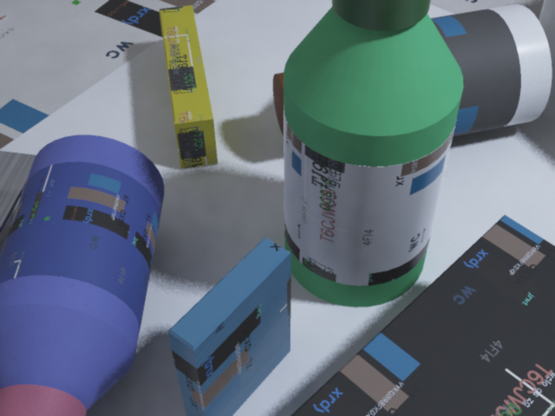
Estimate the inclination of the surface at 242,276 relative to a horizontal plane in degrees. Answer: 0
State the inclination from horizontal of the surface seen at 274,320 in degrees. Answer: 90
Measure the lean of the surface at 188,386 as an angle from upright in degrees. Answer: 0
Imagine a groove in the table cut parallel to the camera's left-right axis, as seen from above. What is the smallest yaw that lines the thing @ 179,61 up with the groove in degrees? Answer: 80
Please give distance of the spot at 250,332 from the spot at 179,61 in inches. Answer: 6.5
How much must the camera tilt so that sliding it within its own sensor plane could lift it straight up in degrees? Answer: 48
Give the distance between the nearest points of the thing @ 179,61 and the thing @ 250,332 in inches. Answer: 3.9
